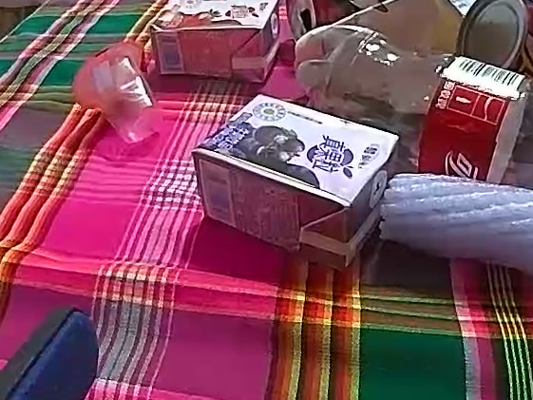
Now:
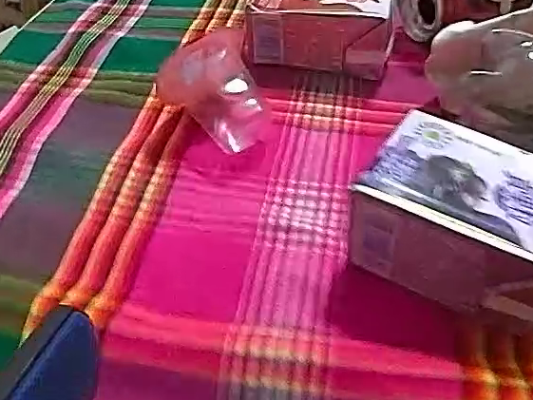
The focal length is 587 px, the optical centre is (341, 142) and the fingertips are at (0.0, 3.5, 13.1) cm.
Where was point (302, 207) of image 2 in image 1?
[180, 179]
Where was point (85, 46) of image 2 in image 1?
[30, 68]
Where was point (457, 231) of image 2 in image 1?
[271, 179]
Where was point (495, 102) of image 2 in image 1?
[351, 92]
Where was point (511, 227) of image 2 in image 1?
[313, 173]
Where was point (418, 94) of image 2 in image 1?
[293, 91]
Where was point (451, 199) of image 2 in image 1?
[270, 155]
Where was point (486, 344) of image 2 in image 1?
[309, 275]
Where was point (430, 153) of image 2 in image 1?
[262, 124]
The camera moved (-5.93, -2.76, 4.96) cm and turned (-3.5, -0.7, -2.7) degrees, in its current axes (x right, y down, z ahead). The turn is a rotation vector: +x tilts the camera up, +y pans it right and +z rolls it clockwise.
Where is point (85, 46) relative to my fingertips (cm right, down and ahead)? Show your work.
Same point in image 1: (30, 68)
Lens distortion: too large to triangulate
Depth by eye ≈ 30.5 cm
Right of the camera ≈ -14.4 cm
Down from the camera ≈ -5.4 cm
Offset = (right, down, depth) − fingertips = (-14.4, -5.4, 30.5) − (0.0, 3.5, 13.1) = (-14.4, -8.9, 17.4) cm
Between the fingers? no
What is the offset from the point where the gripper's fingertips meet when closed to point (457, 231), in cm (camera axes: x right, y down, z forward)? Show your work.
Same point in image 1: (271, 179)
Lens distortion: small
Without the rotation = (271, 179) rotated by (3.5, 0.7, 2.7) degrees = (278, 140)
Disparity in x = 278 − 457 = -179 px
Pixels from centre = 278 − 341 = -63 px
Depth = (focal length × move right − pixels from centre × move ahead) ÷ disparity = (587 × (-5.93) − (-63) × 4.96) ÷ (-179) = (-3480.91 − (-312.48)) ÷ (-179) = -3168.43 ÷ (-179) = 17.7 cm
Right of the camera = (x − centre x) × depth ÷ focal length = (457 − 341) × 17.7 ÷ 587 = 3.5 cm
Down from the camera = (y − centre y) × depth ÷ focal length = (231 − 142) × 17.7 ÷ 587 = 2.7 cm
Offset = (right, down, depth) − fingertips = (3.5, 2.7, 17.7) − (0.0, 3.5, 13.1) = (3.5, -0.8, 4.6) cm
Between the fingers? no
